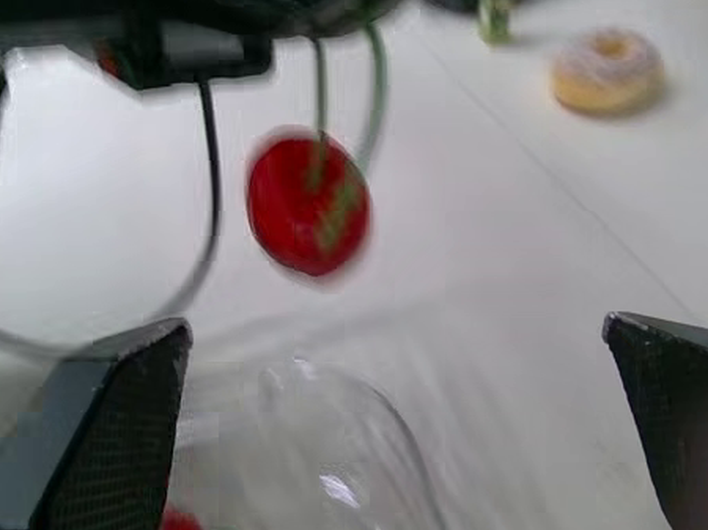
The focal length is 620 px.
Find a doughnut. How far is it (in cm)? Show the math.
Location: (608, 73)
Edges: (551, 71), (663, 71)
Size in pixels = 663 - 551 = 112 px
True size ≈ 8.3 cm
Distance = focal length · true size / size in pixels = 620 · 8.3 / 112 = 45.9 cm
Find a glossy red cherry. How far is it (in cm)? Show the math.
Location: (307, 222)
Edges: (308, 137), (308, 274)
Size in pixels = 274 - 137 = 137 px
True size ≈ 2.9 cm
Distance = focal length · true size / size in pixels = 620 · 2.9 / 137 = 13.1 cm
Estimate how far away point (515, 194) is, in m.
0.408
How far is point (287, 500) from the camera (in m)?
0.277
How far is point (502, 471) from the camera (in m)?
0.276
